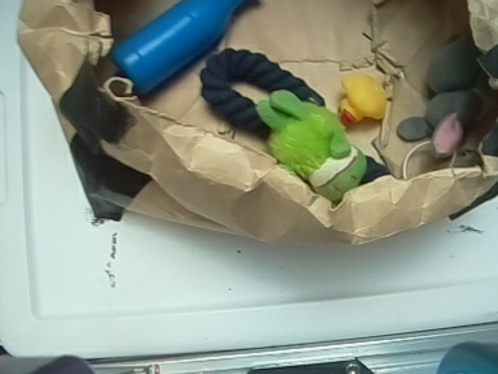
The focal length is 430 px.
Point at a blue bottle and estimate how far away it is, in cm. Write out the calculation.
Position in the image: (180, 36)
Edges: (176, 4), (208, 50)
Apparent span = sqrt((208 - 176)**2 + (50 - 4)**2) = 56 px
Real span ~ 3.6 cm
Distance from the camera = focal length * real span / apparent span = 430 * 3.6 / 56 = 27.6 cm
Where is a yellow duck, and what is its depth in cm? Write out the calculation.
Position in the image: (363, 101)
Edges: (342, 100), (385, 100)
Apparent span = 385 - 342 = 43 px
Real span ~ 2.8 cm
Distance from the camera = focal length * real span / apparent span = 430 * 2.8 / 43 = 28.0 cm
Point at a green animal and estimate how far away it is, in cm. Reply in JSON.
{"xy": [308, 141], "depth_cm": 25.3}
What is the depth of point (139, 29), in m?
0.282
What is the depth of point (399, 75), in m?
0.300
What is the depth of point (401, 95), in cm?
30.0
